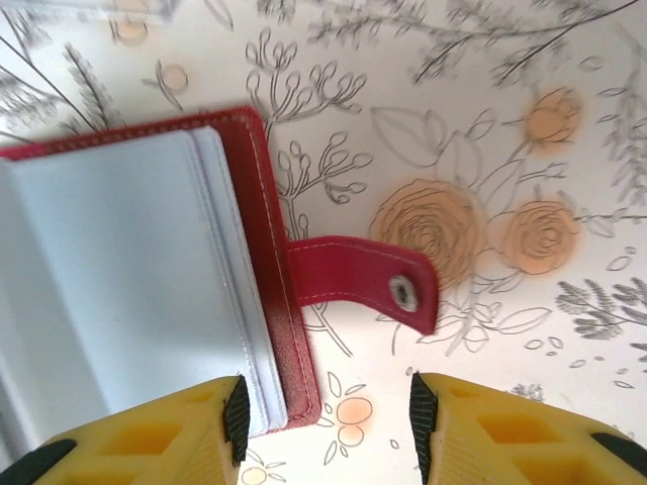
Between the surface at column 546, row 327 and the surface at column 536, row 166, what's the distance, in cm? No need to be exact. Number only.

6

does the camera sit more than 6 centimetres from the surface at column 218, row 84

Yes.

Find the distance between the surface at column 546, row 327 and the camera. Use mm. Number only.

144

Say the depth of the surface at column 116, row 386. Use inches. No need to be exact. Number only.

5

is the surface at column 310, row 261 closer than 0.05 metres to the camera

No.

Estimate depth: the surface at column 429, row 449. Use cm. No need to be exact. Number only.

8

